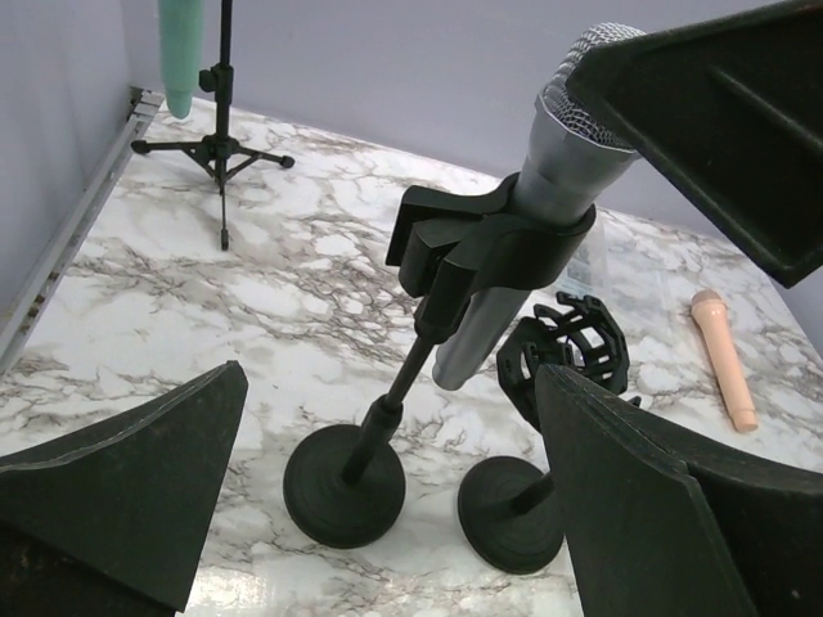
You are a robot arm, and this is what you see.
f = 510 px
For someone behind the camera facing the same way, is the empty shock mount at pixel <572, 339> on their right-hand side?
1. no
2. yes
2. yes
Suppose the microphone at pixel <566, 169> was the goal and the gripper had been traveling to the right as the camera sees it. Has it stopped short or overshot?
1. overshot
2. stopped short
2. stopped short
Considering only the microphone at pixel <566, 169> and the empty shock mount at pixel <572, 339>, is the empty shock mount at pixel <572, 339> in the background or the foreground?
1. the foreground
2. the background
2. the background
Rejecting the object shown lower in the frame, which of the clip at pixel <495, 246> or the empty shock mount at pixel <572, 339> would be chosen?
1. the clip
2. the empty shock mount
1. the clip
